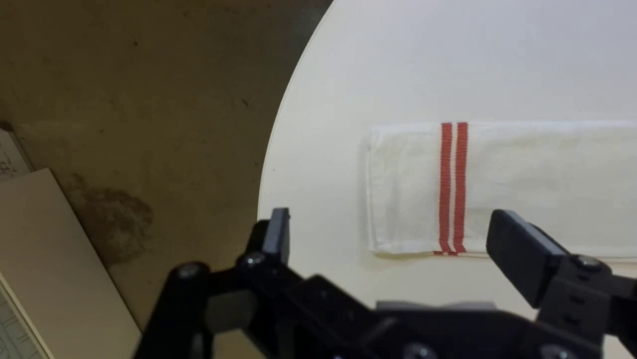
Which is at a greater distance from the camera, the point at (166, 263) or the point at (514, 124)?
The point at (166, 263).
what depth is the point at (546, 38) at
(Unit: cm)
31.7 cm.
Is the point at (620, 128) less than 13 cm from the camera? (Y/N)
N.
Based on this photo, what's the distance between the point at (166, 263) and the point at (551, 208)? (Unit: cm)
131.8 cm.
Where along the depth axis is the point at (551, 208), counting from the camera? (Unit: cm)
35.1 cm.
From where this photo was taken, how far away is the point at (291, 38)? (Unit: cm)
102.4 cm.
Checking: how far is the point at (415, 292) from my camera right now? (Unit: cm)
40.8 cm.
